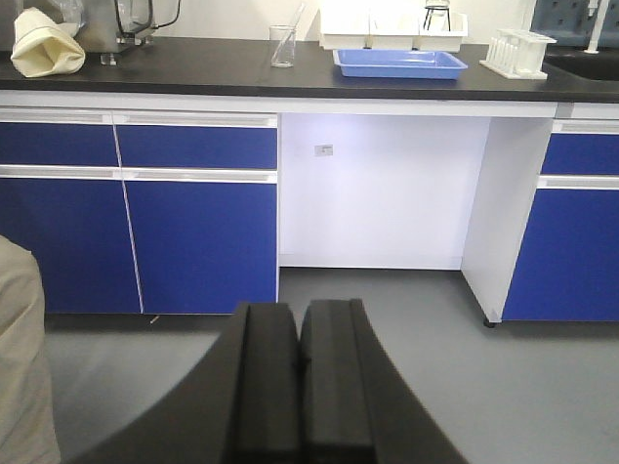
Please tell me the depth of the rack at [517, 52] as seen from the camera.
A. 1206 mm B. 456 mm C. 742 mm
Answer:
A
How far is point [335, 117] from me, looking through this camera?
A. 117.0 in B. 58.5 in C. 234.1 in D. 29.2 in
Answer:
B
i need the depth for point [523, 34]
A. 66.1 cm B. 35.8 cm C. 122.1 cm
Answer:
C
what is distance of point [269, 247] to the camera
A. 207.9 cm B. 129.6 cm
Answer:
B
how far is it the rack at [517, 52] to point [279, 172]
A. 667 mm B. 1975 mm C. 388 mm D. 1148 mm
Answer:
A
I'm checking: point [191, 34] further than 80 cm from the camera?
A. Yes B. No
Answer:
A
